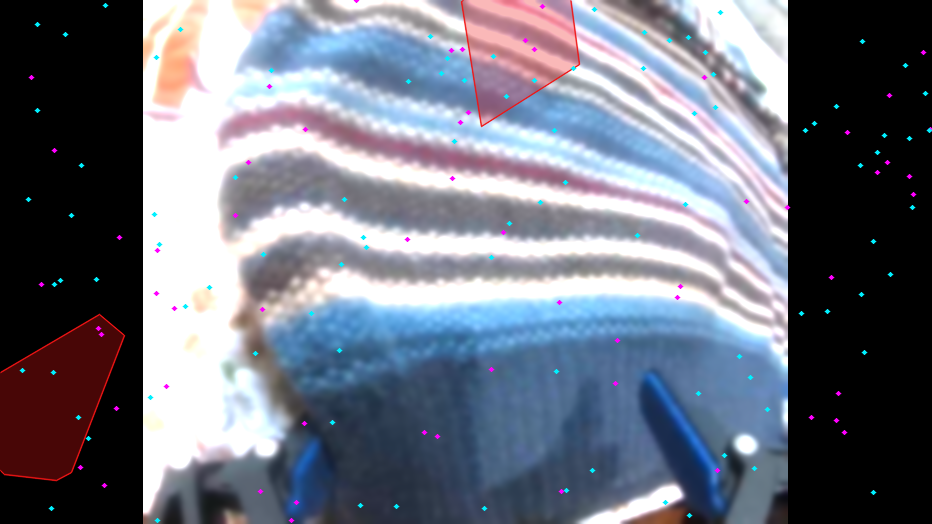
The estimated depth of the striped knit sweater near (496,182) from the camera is 132 millimeters.
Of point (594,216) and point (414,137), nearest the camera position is point (414,137).
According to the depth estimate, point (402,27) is 121 millimeters from the camera.
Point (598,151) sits 153 millimeters from the camera.
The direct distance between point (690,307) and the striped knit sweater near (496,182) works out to 123 millimeters.
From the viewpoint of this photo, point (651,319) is 146 millimeters away.
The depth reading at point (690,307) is 158 millimeters.
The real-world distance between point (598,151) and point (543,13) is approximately 92 millimeters.
